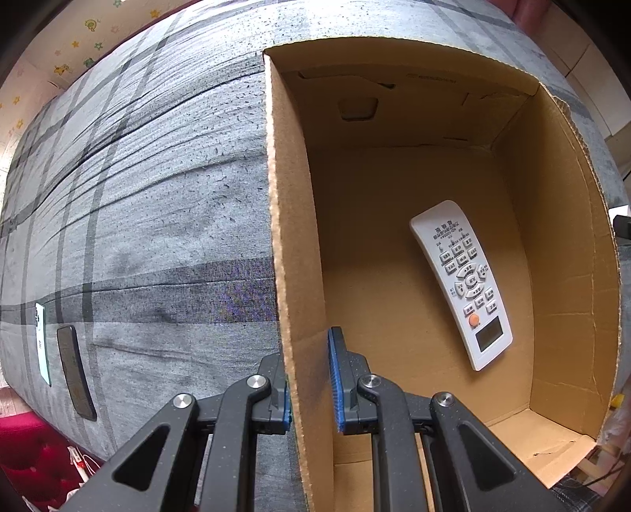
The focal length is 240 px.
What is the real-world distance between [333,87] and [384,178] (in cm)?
9.0

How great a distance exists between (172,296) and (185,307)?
0.067ft

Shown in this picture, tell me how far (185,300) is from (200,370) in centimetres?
6.6

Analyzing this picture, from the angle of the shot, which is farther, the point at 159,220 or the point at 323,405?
the point at 159,220

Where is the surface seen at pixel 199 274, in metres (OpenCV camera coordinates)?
(-0.101, 0.002, 0.204)

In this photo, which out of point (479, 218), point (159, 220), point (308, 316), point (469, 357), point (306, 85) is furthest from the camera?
point (159, 220)

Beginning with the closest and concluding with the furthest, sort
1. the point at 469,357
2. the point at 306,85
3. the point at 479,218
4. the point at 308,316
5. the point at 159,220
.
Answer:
the point at 308,316 → the point at 306,85 → the point at 469,357 → the point at 479,218 → the point at 159,220

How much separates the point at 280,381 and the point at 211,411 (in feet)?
0.09

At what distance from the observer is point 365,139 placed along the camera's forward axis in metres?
0.18

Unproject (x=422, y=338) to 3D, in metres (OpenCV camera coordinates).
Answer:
(0.087, 0.053, 0.171)

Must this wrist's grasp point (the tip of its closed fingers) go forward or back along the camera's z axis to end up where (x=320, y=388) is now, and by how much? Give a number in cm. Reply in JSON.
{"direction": "back", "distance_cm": 3.2}

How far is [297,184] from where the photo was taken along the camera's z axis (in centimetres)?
10.2

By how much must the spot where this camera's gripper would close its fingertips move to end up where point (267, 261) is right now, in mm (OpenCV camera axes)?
(-36, -43, 66)

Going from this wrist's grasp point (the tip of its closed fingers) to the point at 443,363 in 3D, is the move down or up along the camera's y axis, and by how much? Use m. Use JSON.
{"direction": "down", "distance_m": 0.040}

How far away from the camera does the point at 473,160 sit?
0.600 feet

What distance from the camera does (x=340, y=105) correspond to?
0.14m

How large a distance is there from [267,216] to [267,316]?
0.08 meters

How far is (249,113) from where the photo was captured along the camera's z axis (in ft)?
0.72

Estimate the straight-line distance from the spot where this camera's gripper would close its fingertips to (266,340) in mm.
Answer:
70

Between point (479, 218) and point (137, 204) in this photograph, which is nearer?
point (479, 218)

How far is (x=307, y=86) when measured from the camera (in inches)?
4.89

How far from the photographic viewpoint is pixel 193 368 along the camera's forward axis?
0.632 feet

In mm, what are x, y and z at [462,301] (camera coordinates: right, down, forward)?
(111, 22, 153)

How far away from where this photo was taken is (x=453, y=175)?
0.602 feet

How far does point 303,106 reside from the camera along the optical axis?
141 mm

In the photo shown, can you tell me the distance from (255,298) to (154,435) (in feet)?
0.49

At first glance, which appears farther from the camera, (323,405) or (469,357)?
(469,357)
